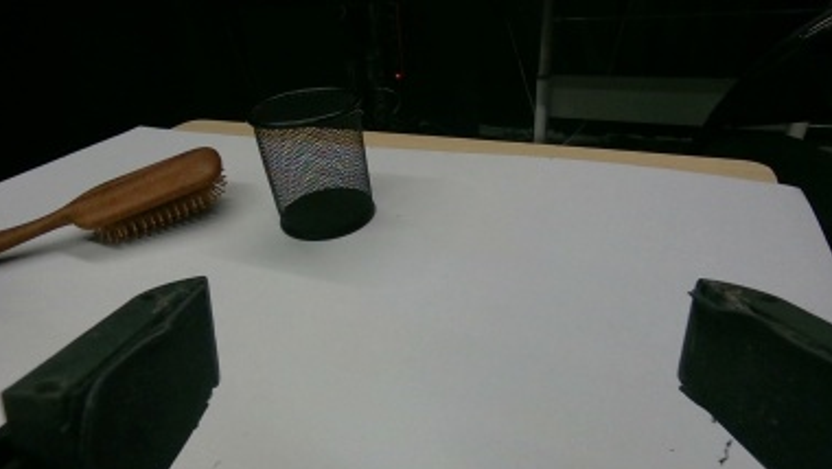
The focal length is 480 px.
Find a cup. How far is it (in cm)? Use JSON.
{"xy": [307, 121], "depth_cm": 32.9}
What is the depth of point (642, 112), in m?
1.553
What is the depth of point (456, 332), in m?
0.281
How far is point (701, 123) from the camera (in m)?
1.485
